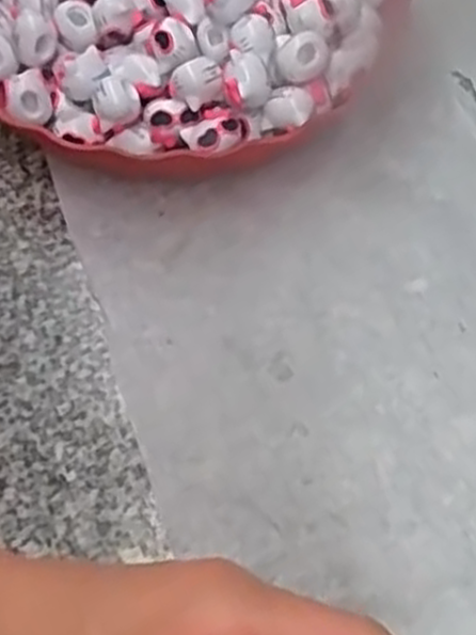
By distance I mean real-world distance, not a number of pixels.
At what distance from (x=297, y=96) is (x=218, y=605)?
0.25 metres

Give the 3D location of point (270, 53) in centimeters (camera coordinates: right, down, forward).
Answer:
(1.5, -12.7, 39.4)

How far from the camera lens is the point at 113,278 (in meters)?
0.40

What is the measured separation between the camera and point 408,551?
0.33 metres

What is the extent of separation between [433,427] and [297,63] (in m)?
0.18

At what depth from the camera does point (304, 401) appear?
36.4cm

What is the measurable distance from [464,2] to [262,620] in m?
0.39

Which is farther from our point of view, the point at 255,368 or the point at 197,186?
the point at 197,186

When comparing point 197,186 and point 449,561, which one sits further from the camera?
point 197,186

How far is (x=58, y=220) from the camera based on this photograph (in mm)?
412

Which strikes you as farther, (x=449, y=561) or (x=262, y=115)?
(x=262, y=115)

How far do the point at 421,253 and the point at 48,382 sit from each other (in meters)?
0.18

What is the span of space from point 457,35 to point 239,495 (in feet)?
0.93

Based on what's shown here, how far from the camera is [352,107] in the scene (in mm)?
431

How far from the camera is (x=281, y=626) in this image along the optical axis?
0.21m

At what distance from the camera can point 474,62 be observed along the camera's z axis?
0.45m

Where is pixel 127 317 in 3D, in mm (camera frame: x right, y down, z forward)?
(-50, 0, 386)

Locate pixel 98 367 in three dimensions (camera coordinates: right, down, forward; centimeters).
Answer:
(-6.0, 2.1, 37.5)

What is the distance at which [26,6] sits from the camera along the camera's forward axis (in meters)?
0.42

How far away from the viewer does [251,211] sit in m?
0.41

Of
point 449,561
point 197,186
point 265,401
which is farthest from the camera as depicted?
point 197,186

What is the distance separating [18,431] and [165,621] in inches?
6.59

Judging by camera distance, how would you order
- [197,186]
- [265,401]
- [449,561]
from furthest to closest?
[197,186] → [265,401] → [449,561]
